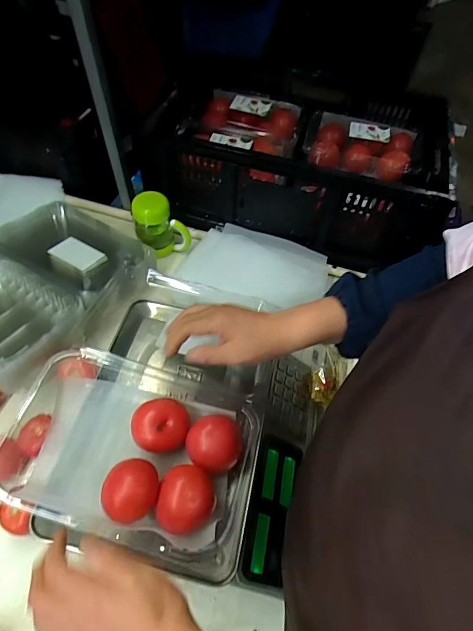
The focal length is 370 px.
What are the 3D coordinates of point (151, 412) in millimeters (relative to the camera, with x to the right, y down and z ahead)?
(-103, 118, 454)

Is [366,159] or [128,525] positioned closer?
[128,525]

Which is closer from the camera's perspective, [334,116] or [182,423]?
[182,423]

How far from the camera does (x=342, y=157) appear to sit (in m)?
0.88

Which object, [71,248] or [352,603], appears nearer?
[352,603]

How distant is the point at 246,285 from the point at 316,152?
35.6 cm

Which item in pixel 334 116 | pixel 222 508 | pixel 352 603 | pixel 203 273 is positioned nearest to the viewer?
pixel 352 603

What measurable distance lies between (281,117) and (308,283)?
45.0cm

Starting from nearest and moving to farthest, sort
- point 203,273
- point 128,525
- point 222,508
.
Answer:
point 128,525
point 222,508
point 203,273

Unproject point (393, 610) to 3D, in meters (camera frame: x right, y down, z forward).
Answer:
(0.084, 0.158, 0.200)

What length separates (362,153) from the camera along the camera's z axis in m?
0.88

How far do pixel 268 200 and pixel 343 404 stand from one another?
1.711 feet

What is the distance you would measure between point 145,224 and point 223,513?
538mm

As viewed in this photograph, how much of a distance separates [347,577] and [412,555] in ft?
0.23

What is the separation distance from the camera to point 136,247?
75.5cm

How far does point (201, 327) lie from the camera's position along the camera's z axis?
0.41 meters

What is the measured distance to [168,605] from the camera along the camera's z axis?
0.966 ft

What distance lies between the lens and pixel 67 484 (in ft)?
1.47

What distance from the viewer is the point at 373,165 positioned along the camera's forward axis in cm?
87.8

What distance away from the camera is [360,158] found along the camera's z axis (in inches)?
34.67

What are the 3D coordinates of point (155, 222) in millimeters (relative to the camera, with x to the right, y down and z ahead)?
(-161, -185, 747)

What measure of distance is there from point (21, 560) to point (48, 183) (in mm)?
766

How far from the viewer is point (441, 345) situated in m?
0.27
